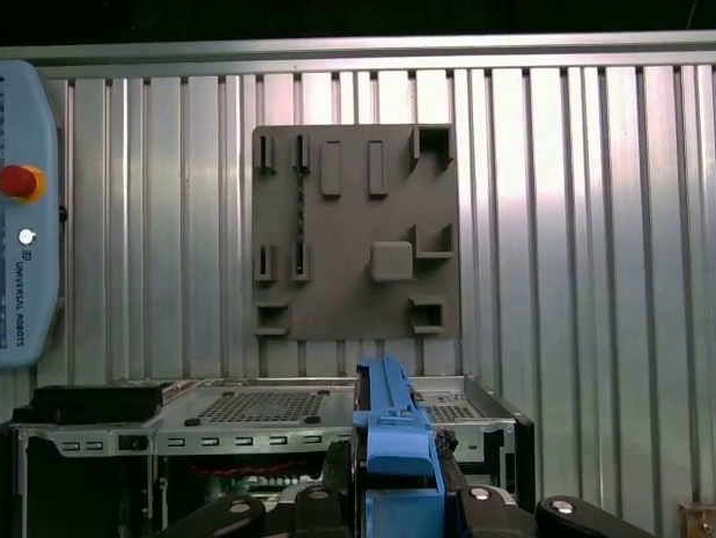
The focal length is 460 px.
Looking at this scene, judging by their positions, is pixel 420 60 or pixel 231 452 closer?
pixel 231 452

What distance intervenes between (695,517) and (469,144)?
0.439 metres

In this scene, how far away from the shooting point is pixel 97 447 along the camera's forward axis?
292 millimetres

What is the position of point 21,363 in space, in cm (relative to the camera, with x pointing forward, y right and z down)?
(42.5, -31.5, 8.9)

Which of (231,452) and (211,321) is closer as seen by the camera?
(231,452)

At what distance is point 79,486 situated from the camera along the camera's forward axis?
1.210 ft

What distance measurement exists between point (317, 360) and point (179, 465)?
0.154m

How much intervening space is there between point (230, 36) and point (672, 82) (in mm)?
1167

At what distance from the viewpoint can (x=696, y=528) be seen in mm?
447

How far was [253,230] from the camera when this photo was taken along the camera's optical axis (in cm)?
46.0

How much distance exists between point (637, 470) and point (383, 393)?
0.411 metres

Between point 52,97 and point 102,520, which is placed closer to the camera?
point 102,520

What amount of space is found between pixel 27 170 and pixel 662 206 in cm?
62.0

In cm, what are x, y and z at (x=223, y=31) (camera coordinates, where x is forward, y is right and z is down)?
(129.7, -37.9, -67.0)

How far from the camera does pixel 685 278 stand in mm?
465

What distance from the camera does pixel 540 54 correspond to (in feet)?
1.567

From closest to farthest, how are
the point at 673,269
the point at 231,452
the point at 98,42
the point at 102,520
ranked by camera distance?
the point at 231,452 → the point at 102,520 → the point at 673,269 → the point at 98,42

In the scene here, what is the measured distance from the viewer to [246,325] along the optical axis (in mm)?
462

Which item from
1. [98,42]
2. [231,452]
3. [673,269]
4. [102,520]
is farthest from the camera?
[98,42]

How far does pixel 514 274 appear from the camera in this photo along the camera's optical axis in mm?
466

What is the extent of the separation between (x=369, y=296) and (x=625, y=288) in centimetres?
26.2

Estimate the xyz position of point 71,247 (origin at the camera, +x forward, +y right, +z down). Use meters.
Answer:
(0.470, -0.295, -0.023)

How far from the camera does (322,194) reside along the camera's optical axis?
460 millimetres
